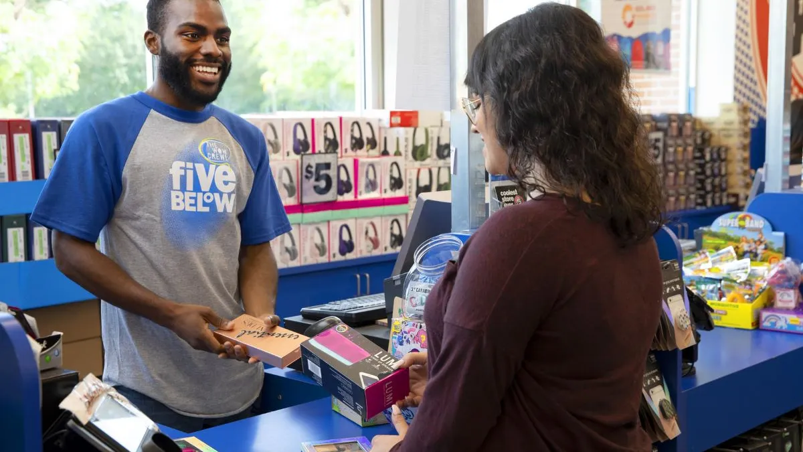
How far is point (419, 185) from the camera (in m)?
5.660
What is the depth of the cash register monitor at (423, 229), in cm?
272.7
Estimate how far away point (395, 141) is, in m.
5.496
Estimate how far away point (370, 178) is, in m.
5.375
